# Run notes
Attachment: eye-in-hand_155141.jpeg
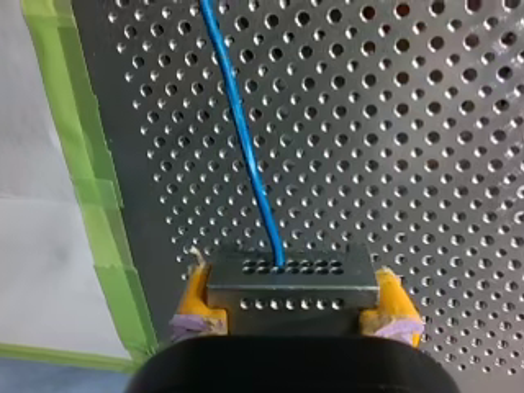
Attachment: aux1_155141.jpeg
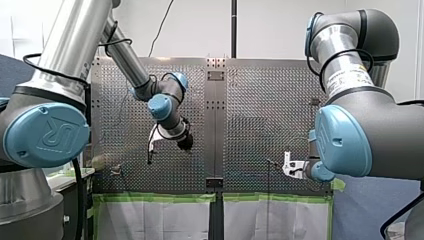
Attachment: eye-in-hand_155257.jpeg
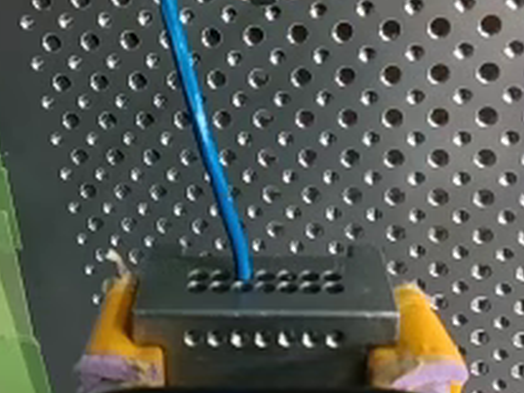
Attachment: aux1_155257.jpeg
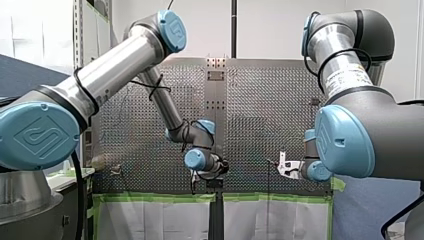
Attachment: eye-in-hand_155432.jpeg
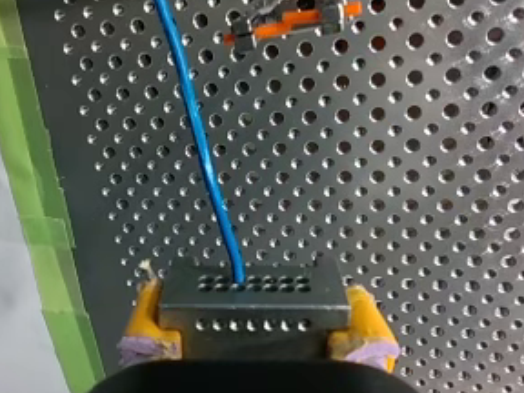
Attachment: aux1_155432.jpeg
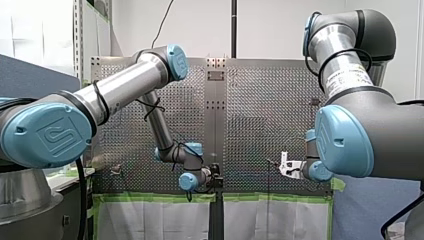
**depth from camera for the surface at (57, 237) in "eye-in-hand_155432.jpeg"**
Approx. 0.419 m

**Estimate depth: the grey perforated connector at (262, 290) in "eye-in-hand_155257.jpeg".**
Approx. 0.121 m

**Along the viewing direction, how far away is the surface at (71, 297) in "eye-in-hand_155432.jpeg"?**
Approx. 0.446 m

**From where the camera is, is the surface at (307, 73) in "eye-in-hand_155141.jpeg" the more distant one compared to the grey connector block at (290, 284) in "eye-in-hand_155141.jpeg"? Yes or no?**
Yes

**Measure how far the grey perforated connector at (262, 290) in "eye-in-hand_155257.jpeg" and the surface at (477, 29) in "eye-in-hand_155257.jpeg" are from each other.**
Approx. 0.228 m

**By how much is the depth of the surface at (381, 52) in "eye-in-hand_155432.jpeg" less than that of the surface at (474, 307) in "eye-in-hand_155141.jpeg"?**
0.068 m

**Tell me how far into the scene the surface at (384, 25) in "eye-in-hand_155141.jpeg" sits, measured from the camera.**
Approx. 0.297 m

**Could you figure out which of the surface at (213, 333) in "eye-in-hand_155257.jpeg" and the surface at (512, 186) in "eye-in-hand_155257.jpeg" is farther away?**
The surface at (512, 186) in "eye-in-hand_155257.jpeg"

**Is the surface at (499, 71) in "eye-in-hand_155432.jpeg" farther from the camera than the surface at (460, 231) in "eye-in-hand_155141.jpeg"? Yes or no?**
No

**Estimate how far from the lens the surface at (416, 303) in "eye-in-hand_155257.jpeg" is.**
Approx. 0.131 m

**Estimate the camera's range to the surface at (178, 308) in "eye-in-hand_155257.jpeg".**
Approx. 0.115 m

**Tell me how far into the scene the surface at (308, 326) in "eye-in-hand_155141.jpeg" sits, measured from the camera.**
Approx. 0.118 m

